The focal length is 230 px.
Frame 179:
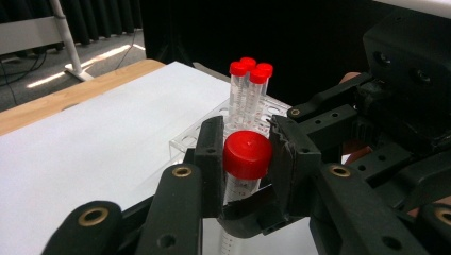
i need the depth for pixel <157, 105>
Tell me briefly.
The image puts pixel <157, 105> at a depth of 422 mm.

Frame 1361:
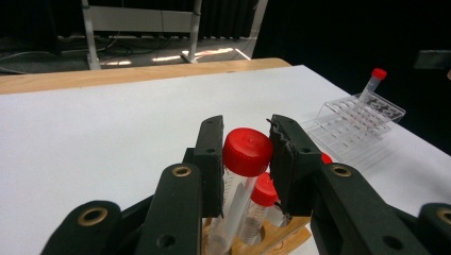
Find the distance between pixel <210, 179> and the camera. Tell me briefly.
Along the camera's viewing axis, pixel <210, 179> is 78 mm out.

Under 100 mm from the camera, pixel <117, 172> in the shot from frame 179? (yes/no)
no

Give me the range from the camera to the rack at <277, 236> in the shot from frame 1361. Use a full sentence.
From the lens, the rack at <277, 236> in the shot from frame 1361 is about 169 mm away.

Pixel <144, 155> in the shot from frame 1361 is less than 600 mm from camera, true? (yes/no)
yes

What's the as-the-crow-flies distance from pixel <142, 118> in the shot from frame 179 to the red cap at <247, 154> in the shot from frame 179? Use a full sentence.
The distance of pixel <142, 118> in the shot from frame 179 from the red cap at <247, 154> in the shot from frame 179 is about 335 mm.

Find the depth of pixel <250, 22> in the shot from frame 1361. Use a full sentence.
From where the picture was taken, pixel <250, 22> in the shot from frame 1361 is about 2642 mm away.

